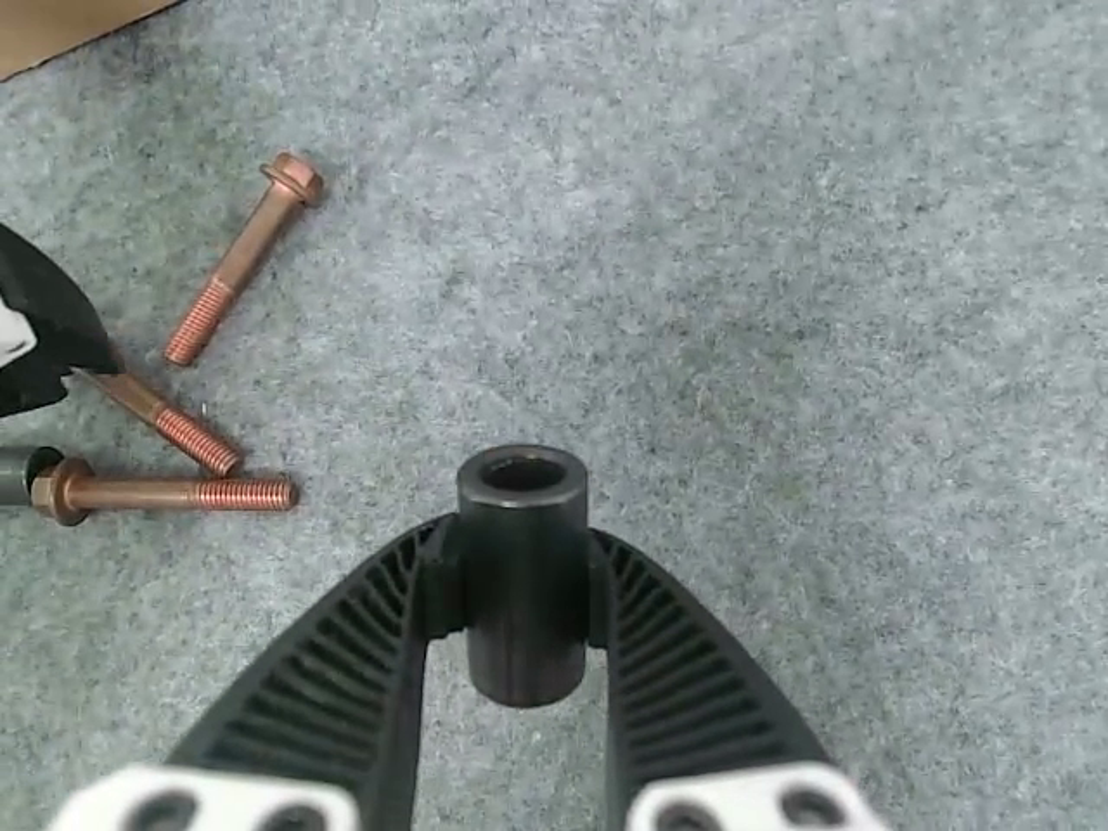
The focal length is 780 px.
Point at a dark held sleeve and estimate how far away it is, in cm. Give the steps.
Location: (523, 608)
Endpoints: (507, 445), (507, 705)
Span in pixels = 705 − 445 = 260 px
Actual span ≈ 4.2 cm
Distance from the camera = focal length × actual span / span in pixels = 780 × 4.2 / 260 = 12.6 cm
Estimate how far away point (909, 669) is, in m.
0.22
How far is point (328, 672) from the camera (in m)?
0.09
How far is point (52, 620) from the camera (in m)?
0.24
